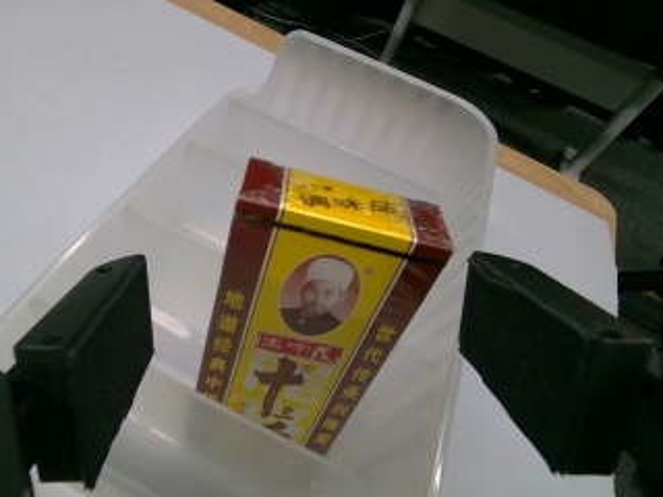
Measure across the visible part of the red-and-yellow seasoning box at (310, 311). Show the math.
Physical size ≈ 5.7 cm
Edge pixels: (218, 288), (399, 334)
Apparent size = sqrt((399 - 218)^2 + (334 - 288)^2) = 187 px
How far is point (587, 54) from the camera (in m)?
1.380
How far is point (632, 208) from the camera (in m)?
1.591
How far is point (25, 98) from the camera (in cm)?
30.3
